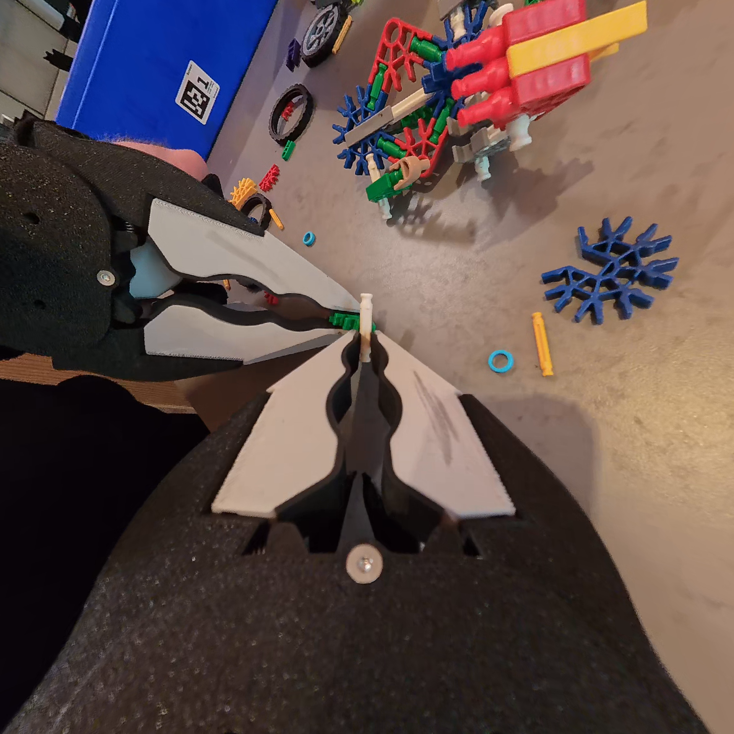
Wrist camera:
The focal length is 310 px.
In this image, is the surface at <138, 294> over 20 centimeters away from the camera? No
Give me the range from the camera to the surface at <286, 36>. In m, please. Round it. 0.29 meters
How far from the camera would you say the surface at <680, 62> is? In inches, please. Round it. 4 inches
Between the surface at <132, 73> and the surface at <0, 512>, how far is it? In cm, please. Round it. 36 centimeters
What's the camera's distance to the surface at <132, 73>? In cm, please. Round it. 27 centimeters
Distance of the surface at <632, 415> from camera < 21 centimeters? Yes
